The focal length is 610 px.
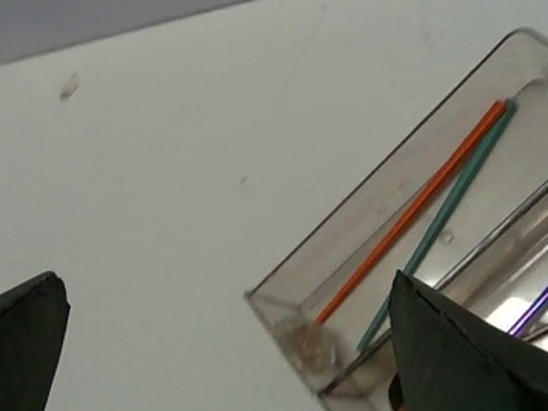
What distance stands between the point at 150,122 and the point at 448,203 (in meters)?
0.29

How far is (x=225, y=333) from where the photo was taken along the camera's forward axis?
0.45 m

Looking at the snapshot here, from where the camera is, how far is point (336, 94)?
1.526 ft

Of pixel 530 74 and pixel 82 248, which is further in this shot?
pixel 82 248

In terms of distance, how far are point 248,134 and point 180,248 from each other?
11.0cm

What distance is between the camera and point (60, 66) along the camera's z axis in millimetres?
657

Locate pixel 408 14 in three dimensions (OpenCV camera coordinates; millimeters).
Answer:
(99, -141, 452)

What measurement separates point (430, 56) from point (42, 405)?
0.38m

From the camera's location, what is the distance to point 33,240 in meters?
0.60

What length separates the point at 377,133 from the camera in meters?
0.44

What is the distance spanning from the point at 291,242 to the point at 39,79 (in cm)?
39.5

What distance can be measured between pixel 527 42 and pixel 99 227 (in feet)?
1.27

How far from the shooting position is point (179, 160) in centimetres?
52.8

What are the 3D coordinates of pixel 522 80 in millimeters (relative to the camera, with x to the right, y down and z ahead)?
(158, -79, 391)

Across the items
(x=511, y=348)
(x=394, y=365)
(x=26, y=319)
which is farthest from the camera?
(x=394, y=365)

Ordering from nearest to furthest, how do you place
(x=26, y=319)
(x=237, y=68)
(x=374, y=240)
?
(x=26, y=319), (x=374, y=240), (x=237, y=68)

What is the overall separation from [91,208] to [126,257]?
0.07m

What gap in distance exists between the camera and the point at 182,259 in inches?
19.49

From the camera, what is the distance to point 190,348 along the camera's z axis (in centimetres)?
46.6

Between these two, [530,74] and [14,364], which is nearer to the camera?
[14,364]

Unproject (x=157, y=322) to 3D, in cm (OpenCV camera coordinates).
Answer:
(-9.6, 9.6, 48.9)

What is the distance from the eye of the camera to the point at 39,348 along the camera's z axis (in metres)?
0.13

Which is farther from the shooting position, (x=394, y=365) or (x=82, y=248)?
(x=82, y=248)
